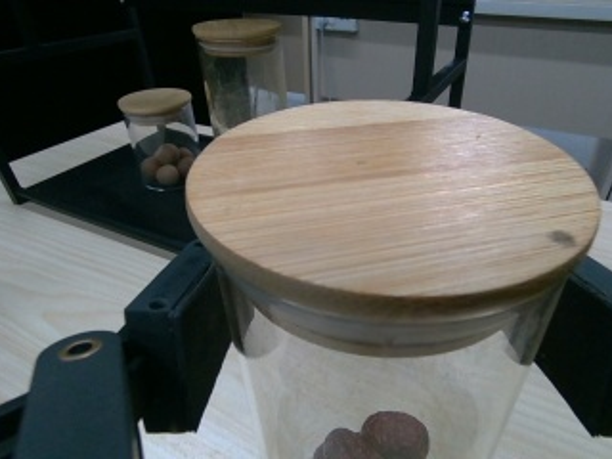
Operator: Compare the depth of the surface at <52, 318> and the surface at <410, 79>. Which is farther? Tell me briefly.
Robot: The surface at <410, 79>, it's more distant.
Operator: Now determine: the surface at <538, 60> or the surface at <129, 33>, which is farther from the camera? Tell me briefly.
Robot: The surface at <538, 60>, by depth.
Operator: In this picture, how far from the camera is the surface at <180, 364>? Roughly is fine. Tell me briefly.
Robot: 69 millimetres.
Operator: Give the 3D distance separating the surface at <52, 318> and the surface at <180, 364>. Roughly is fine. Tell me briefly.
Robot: The distance is about 285 millimetres.
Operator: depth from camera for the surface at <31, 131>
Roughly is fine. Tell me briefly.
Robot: It's 1123 millimetres away.
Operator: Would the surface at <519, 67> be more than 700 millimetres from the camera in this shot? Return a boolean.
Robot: True
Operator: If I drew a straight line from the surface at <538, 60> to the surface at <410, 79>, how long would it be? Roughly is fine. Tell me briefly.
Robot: Straight line: 447 millimetres.
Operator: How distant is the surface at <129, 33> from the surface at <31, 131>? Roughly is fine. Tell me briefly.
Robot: It comes to 800 millimetres.
